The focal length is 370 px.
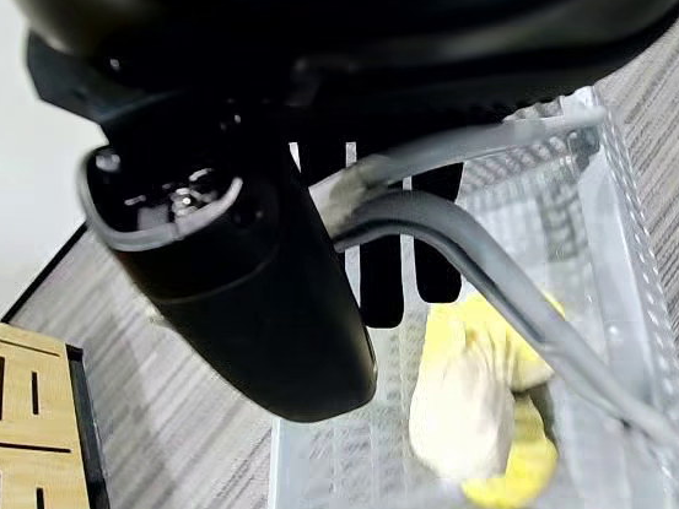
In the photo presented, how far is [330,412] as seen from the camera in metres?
0.09

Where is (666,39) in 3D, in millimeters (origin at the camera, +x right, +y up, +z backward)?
(694, 457, -763)

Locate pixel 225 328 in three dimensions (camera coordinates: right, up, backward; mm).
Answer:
(-20, -13, -64)

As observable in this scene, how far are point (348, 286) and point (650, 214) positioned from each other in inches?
29.79

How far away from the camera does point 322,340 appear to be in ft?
0.24

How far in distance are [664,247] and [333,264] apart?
2.404 feet

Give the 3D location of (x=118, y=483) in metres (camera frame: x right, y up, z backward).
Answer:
(-0.622, -0.647, -1.053)

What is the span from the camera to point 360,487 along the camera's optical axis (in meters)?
0.33

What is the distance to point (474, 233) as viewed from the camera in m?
0.10

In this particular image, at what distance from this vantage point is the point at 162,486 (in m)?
0.95

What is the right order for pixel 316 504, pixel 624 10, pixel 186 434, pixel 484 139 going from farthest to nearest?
pixel 186 434 > pixel 316 504 > pixel 484 139 > pixel 624 10

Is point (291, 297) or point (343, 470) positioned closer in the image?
point (291, 297)

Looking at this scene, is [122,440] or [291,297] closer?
[291,297]

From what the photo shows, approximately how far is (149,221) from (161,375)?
1.33m

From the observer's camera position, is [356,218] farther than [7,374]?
No

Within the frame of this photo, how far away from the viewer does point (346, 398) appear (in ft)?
0.28

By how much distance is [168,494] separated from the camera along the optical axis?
931 millimetres

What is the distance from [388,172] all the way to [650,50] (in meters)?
1.03

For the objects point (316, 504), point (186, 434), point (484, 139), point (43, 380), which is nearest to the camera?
point (484, 139)

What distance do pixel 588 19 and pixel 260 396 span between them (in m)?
0.09

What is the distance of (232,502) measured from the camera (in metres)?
0.82

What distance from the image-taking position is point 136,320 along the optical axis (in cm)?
147.0
